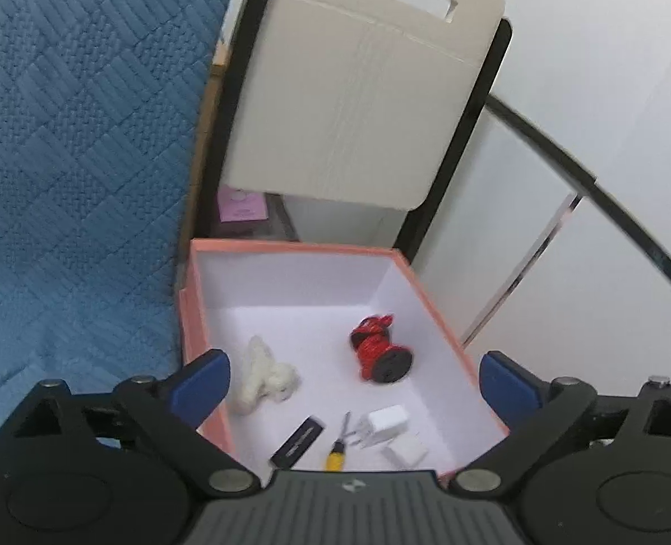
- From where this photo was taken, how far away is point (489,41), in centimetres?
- 47.7 cm
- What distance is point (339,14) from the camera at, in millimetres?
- 404 mm
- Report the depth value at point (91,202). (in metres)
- 0.449 m
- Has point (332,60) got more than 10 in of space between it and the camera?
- yep
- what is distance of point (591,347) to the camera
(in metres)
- 0.463 m
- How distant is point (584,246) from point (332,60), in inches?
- 15.5 in
